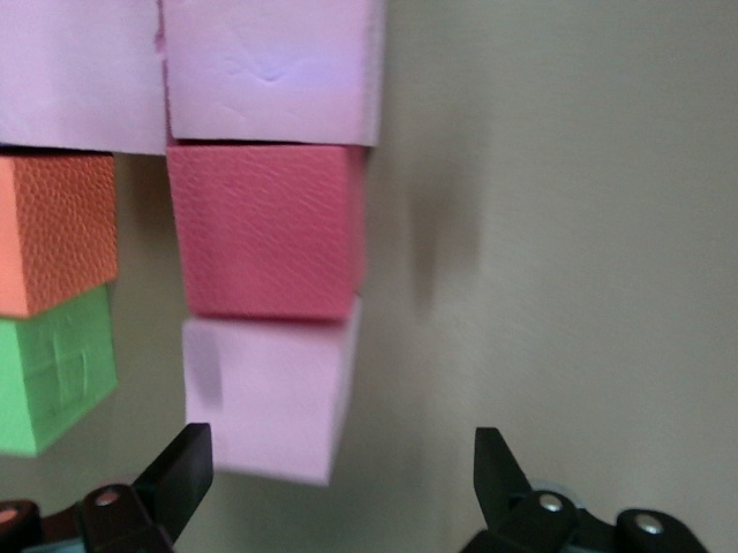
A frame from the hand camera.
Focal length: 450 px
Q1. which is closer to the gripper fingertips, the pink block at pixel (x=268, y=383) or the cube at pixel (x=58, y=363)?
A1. pink block

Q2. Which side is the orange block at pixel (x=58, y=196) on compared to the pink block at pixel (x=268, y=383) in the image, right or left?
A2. left

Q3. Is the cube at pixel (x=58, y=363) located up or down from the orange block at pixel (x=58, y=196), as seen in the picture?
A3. down

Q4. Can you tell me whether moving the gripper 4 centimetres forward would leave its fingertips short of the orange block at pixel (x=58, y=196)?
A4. Nope.

